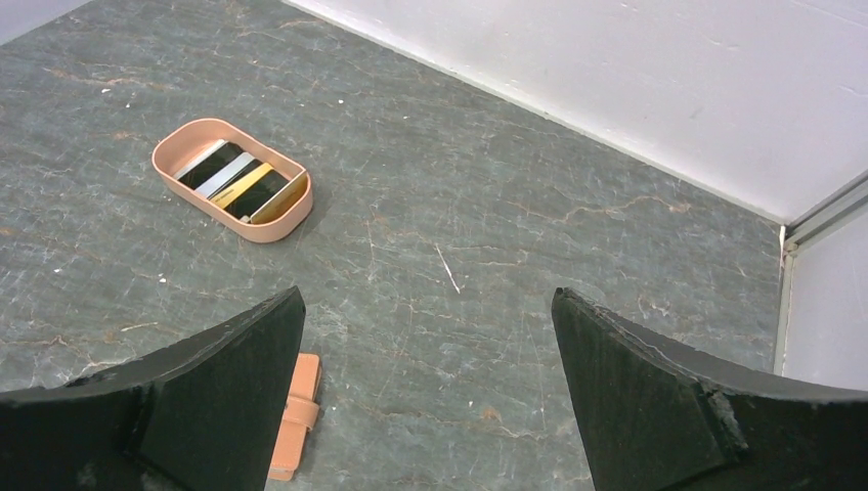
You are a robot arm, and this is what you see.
1. How far forward along the approach axis does the brown wallet at (302, 409) sit relative to the gripper's fingertips? Use a full sentence.
The remaining forward travel before the fingers are even with the brown wallet at (302, 409) is 5.7 centimeters.
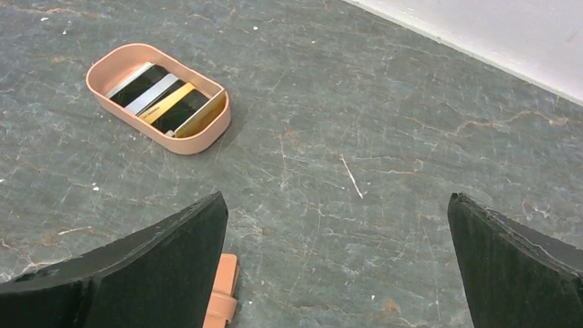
2. How far forward along the approach axis does the brown wallet at (222, 305) sit relative to the gripper's fingertips? Use a full sentence.
The remaining forward travel before the fingers are even with the brown wallet at (222, 305) is 5.3 centimeters.
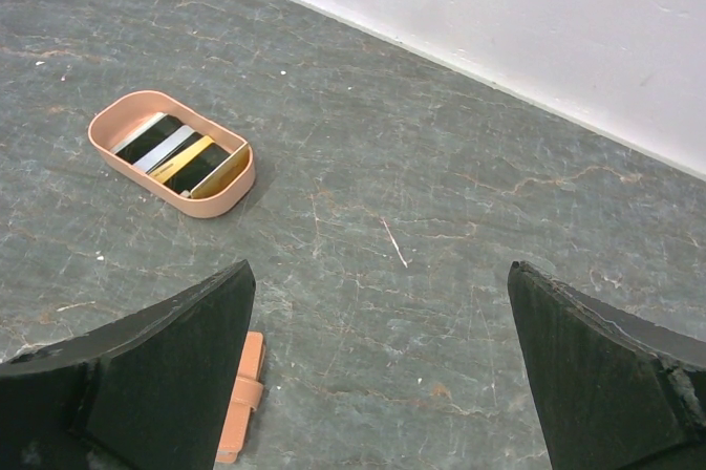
3. How far forward along the approach axis does the brown wallet at (247, 388) sit relative to the gripper's fingertips? Use a full sentence.
The remaining forward travel before the fingers are even with the brown wallet at (247, 388) is 5.5 centimeters.
